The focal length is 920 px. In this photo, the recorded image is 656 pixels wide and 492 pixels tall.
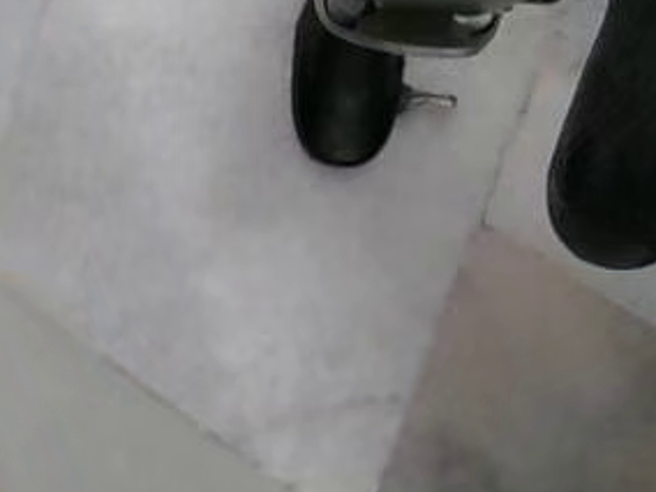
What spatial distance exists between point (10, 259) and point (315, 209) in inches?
8.32

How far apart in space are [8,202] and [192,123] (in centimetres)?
13.7

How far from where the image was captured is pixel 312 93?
59.1 cm

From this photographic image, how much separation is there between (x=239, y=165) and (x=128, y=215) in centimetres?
8.3

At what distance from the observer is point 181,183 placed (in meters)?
0.623

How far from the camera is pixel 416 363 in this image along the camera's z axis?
0.635 m

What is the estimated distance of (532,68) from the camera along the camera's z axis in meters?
0.639

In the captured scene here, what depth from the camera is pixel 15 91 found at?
616 millimetres

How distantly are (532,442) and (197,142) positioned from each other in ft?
1.010

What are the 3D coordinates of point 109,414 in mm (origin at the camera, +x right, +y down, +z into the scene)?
(-150, 116, 620)

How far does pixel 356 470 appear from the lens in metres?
0.633

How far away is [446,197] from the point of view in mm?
636

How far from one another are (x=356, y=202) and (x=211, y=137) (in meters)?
0.107

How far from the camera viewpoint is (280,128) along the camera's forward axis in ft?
2.060

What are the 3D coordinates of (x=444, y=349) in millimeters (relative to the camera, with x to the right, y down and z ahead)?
(79, 71, 637)

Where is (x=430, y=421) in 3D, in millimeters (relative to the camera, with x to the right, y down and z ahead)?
(71, 121, 636)

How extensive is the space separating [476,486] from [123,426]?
248 mm

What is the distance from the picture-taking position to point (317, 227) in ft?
2.066
